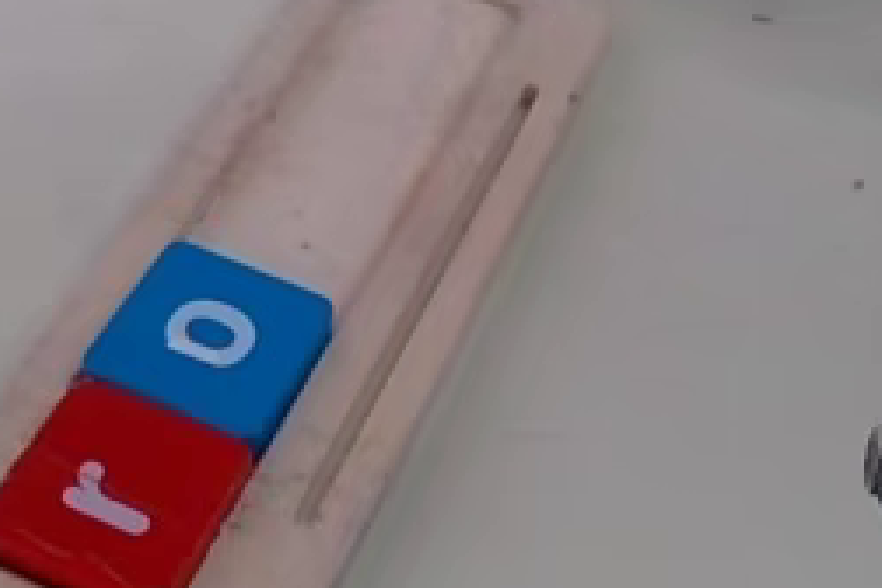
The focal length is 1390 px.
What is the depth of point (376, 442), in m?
0.205
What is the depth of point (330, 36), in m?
0.258
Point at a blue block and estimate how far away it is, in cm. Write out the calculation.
Location: (218, 341)
Opposite edges: (128, 299), (303, 380)
Size in the image = √((303 - 128)² + (380 - 299)²) = 193 px
Real size ≈ 3.0 cm
Depth = focal length × real size / size in the image = 1390 × 3.0 / 193 = 21.6 cm
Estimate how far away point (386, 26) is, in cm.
26.0
